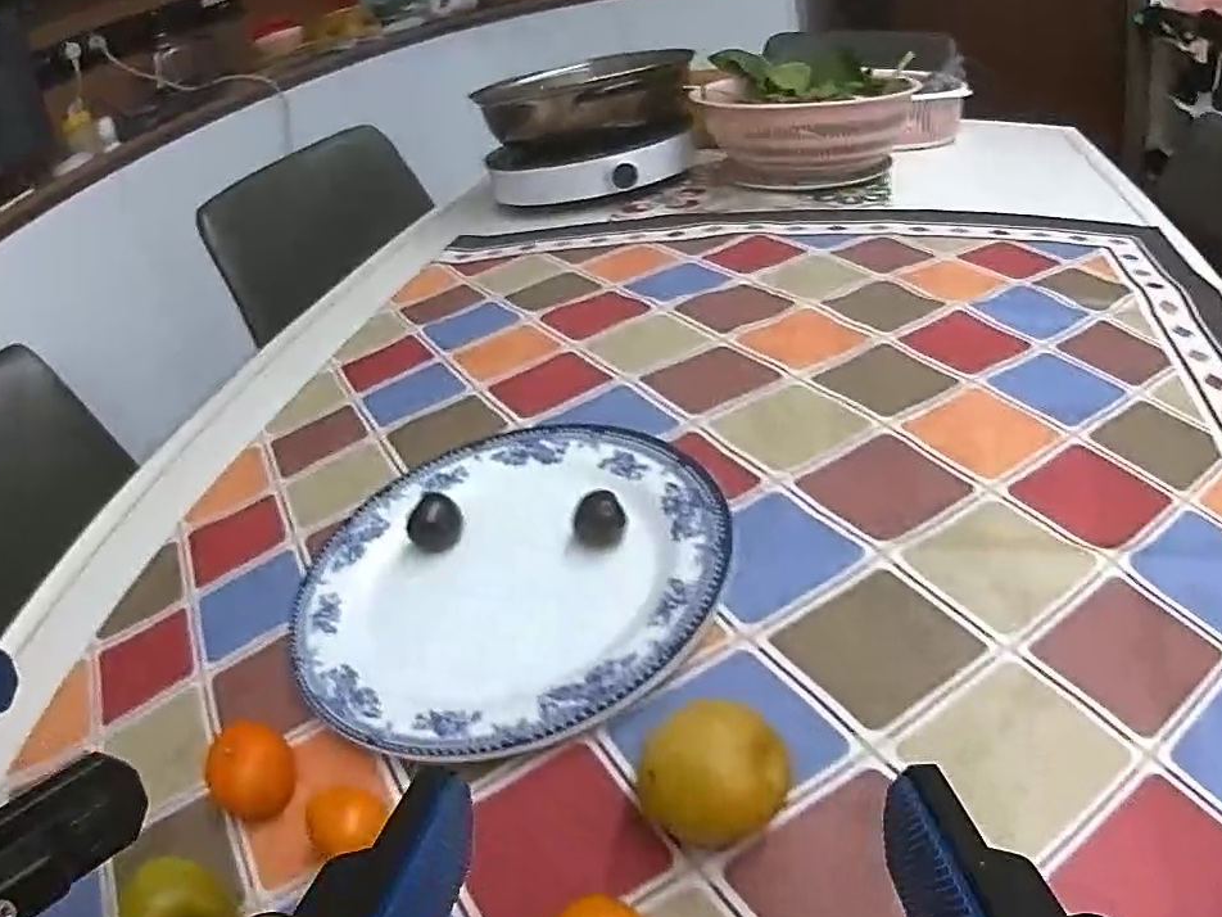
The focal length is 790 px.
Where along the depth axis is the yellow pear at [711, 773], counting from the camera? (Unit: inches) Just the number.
9.1
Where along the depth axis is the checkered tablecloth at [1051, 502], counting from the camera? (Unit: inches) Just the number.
14.2
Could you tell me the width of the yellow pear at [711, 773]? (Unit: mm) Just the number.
48
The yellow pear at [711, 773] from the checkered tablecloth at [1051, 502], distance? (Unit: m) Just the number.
0.235
